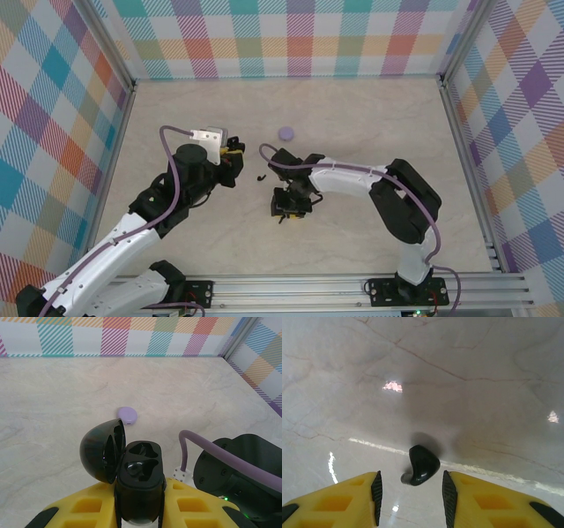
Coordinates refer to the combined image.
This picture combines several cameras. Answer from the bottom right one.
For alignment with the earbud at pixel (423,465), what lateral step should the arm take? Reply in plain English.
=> Laterally, the earbud at pixel (423,465) lies away from the gripper tips by 0.5 centimeters right.
